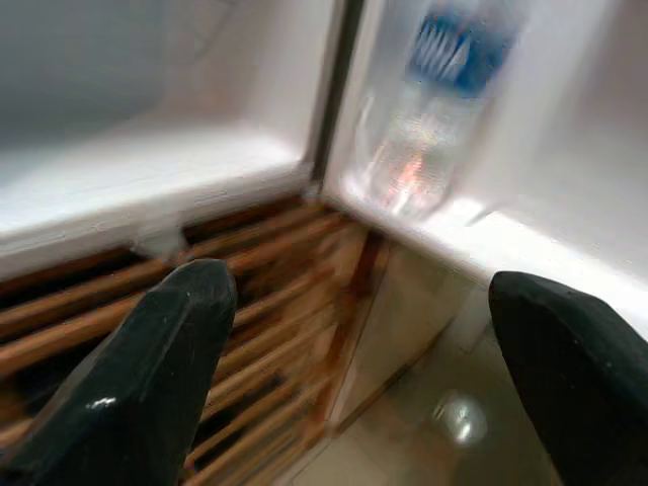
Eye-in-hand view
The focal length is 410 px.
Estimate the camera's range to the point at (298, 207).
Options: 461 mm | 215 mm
461 mm
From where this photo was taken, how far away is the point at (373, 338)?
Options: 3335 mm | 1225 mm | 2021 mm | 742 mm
742 mm
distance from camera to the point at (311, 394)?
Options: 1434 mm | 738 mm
738 mm
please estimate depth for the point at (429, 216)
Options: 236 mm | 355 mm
355 mm
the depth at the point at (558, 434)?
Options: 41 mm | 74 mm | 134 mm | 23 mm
74 mm
